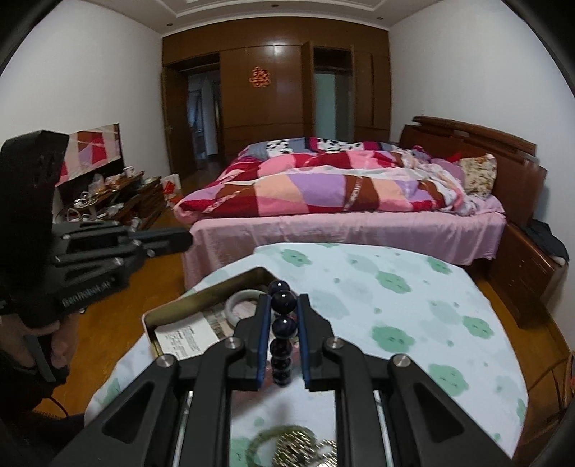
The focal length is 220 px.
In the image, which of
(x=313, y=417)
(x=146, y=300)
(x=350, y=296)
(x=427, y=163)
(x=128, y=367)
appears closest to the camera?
(x=313, y=417)

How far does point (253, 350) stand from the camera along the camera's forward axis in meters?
0.08

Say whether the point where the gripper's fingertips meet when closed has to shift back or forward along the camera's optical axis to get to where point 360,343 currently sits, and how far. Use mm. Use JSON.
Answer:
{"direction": "forward", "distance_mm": 135}

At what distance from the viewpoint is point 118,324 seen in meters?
0.99

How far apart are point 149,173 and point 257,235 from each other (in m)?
2.38

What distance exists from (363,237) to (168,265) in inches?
52.85

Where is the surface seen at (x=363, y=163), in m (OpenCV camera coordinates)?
(0.492, -0.483, 1.171)

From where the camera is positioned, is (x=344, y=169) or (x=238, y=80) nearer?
(x=344, y=169)

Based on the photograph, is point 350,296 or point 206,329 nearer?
point 206,329

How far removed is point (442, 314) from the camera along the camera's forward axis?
274 mm

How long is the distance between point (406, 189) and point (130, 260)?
121.0cm

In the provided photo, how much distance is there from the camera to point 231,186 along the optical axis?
1.01 meters

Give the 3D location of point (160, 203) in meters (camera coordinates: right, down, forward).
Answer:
(-1.328, -0.465, 2.148)

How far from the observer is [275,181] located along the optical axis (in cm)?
96.7

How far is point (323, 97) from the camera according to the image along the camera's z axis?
3.28m

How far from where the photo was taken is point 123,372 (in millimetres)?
208

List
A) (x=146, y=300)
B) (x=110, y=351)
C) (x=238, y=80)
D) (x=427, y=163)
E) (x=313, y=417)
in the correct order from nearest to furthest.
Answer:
(x=313, y=417)
(x=110, y=351)
(x=146, y=300)
(x=427, y=163)
(x=238, y=80)

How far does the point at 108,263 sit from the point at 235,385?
0.10 m

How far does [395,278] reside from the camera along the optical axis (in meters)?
0.36

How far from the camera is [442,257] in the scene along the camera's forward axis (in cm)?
95.7

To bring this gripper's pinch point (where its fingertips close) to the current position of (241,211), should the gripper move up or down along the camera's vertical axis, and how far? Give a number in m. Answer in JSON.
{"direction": "up", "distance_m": 0.180}

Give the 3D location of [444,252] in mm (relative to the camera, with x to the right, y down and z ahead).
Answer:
(882, 38, 943)

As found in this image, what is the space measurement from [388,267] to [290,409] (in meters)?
0.31

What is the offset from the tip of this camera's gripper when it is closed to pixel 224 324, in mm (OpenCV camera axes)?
(-81, 76, 165)

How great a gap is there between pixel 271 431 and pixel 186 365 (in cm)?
18.2

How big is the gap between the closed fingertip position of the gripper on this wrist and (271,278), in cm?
20.5

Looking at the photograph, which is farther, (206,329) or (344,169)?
(344,169)
